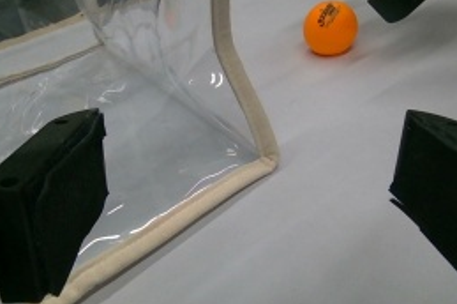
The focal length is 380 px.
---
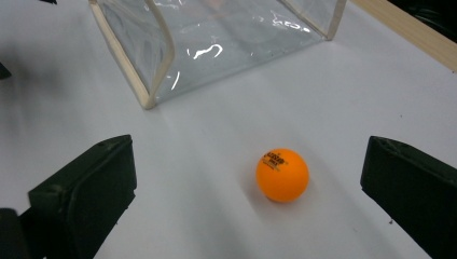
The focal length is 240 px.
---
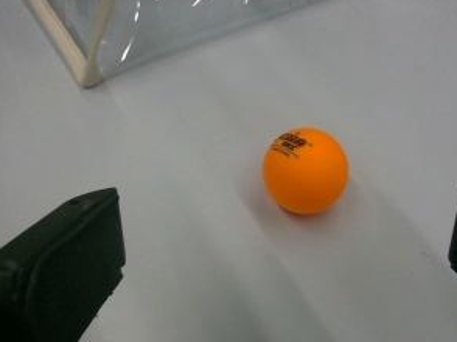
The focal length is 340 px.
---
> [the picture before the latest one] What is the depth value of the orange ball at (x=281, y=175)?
161 mm
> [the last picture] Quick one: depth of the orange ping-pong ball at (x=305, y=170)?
140 mm
